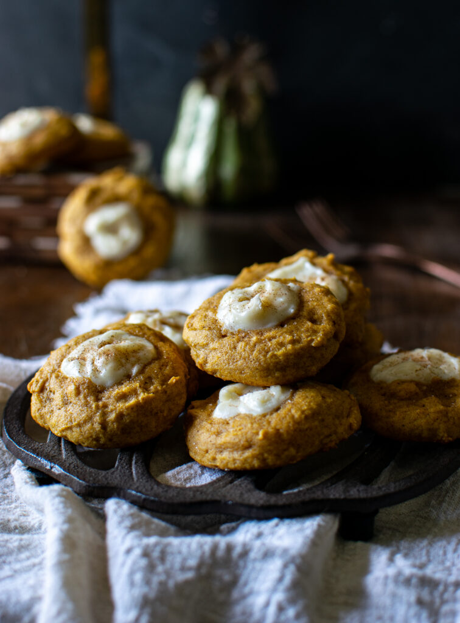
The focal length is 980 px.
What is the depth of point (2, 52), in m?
0.814
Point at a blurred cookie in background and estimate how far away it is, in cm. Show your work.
Position in the image: (114, 228)
Opposite edges: (61, 258), (167, 201)
Size in the image = sqrt((167 - 61)^2 + (258 - 201)^2) = 120 px
Actual size: about 7.1 cm
Distance from the camera = focal length * actual size / size in the image = 980 * 7.1 / 120 = 58.0 cm
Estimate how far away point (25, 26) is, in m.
0.807
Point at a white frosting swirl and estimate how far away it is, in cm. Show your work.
Position in the image: (109, 358)
Opposite edges: (60, 367), (155, 348)
Size in the image = sqrt((155 - 60)^2 + (367 - 348)^2) = 97 px
Actual size: about 3.7 cm
Distance from the camera = focal length * actual size / size in the image = 980 * 3.7 / 97 = 37.4 cm
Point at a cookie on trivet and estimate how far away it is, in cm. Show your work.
Position in the image: (269, 424)
Opposite edges: (186, 435), (358, 412)
Size in the image = sqrt((358 - 186)^2 + (435 - 412)^2) = 174 px
Actual size: about 6.3 cm
Distance from the camera = focal length * actual size / size in the image = 980 * 6.3 / 174 = 35.5 cm
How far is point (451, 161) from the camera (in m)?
0.846
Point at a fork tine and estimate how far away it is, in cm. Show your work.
Position in the image: (323, 224)
Opposite edges: (303, 202), (342, 246)
Size in the image = sqrt((342 - 303)^2 + (246 - 202)^2) = 59 px
Actual size: about 4.1 cm
Distance from the camera = focal length * actual size / size in the image = 980 * 4.1 / 59 = 68.1 cm
